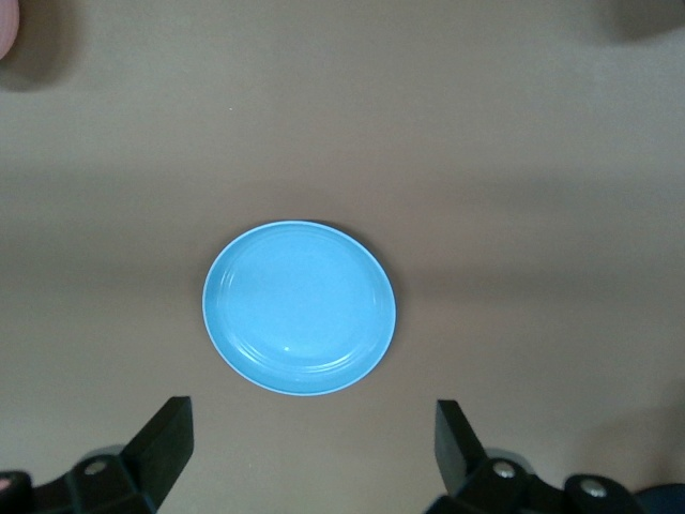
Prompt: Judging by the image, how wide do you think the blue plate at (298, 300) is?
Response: around 198 millimetres

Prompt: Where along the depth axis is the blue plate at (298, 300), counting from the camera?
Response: around 439 millimetres

